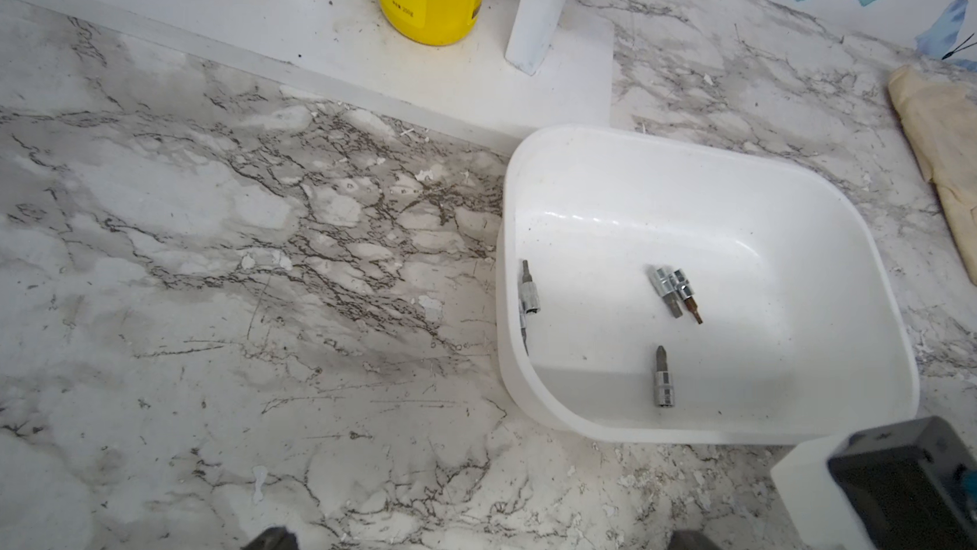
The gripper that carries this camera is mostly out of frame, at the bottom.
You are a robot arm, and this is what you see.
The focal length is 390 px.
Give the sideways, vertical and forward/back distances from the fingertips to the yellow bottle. left 31 millimetres / up 147 millimetres / forward 245 millimetres
